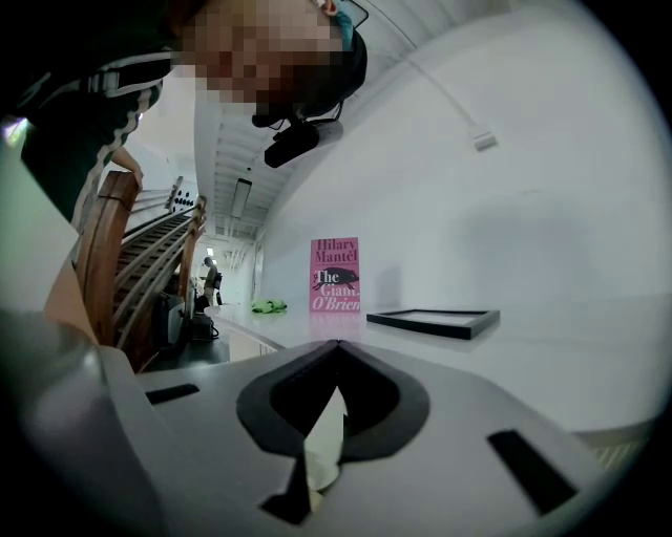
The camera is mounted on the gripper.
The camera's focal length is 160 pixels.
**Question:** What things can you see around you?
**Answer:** I can see a book, a flat black frame, a crumpled green item, a wooden railing and a person leaning over.

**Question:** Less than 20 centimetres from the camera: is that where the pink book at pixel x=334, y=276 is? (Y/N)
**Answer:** N.

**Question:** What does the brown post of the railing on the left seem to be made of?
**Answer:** It seems to be made of wood.

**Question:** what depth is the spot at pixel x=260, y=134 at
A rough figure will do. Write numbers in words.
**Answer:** One hundred forty centimetres.

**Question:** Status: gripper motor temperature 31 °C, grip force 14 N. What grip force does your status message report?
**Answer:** The reported grip force is 14 N.

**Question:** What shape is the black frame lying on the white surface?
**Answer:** It is rectangular.

